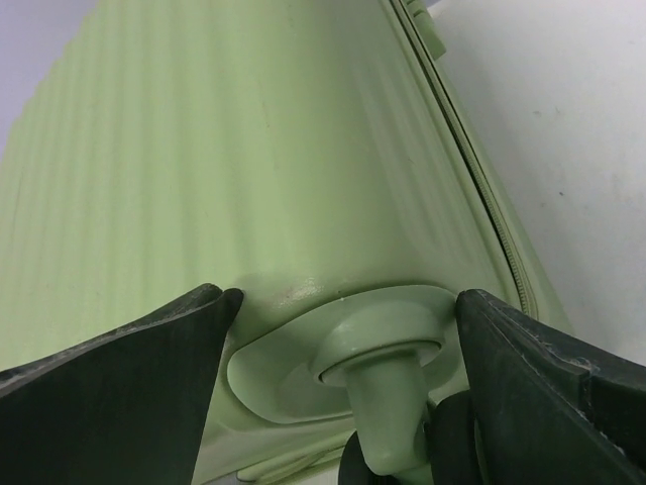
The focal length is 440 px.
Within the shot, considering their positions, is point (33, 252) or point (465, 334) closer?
point (465, 334)

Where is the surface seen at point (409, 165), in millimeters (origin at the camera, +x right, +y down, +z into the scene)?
(33, -29, 163)

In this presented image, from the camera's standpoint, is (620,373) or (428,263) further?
(428,263)

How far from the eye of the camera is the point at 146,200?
20.8 cm

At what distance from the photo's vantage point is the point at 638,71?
0.302 meters

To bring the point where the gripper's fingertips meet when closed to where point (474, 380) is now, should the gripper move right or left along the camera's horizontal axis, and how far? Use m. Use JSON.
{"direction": "right", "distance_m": 0.038}

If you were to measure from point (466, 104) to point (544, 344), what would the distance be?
1.156ft

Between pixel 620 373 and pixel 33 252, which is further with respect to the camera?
pixel 33 252

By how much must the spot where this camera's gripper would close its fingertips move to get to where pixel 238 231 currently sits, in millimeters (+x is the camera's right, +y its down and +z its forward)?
(-36, -22, 7)

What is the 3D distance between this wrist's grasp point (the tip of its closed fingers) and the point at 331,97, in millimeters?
73

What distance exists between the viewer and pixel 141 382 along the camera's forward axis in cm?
9.1

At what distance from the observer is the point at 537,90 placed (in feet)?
1.155

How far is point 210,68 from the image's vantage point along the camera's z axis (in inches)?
7.99

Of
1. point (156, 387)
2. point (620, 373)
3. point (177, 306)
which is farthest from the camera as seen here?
point (177, 306)

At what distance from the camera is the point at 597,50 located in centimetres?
32.7

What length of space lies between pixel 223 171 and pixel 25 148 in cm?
30.2

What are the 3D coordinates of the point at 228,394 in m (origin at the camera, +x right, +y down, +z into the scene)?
(-0.033, 0.053, 0.154)

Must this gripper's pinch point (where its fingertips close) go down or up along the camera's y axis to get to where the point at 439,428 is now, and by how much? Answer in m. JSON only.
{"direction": "down", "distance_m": 0.037}

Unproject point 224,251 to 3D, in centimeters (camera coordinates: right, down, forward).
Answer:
(-3.5, 0.3, 15.9)

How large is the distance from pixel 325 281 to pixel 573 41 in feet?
1.123

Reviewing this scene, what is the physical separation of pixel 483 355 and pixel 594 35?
337 mm

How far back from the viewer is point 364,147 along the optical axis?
15.4 centimetres

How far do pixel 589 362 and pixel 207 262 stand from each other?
0.126 meters

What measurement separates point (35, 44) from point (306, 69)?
1.820ft

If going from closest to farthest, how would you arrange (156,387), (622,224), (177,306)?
(156,387) → (177,306) → (622,224)

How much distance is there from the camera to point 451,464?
12.0 cm

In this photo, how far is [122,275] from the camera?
0.666ft
